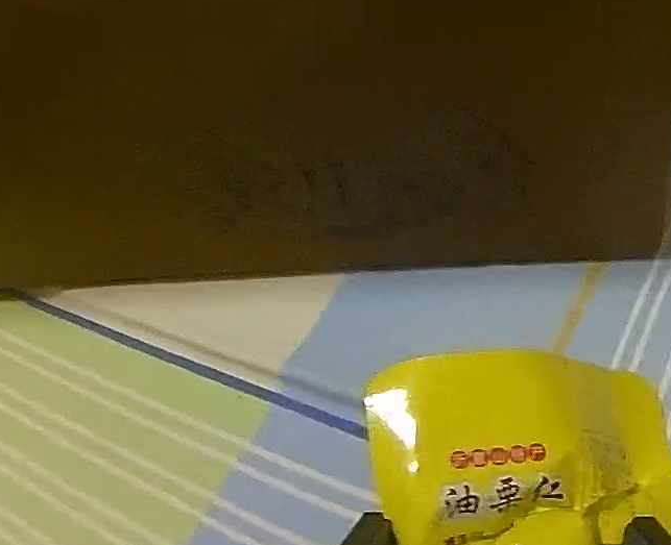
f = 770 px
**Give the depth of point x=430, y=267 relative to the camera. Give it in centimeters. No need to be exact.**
23

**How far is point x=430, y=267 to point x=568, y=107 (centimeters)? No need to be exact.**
7

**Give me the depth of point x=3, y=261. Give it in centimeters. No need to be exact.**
26

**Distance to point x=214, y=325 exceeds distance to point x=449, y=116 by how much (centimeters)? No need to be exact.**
6

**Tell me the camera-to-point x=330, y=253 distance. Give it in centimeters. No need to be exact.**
24

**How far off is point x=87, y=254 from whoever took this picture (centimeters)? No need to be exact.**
25

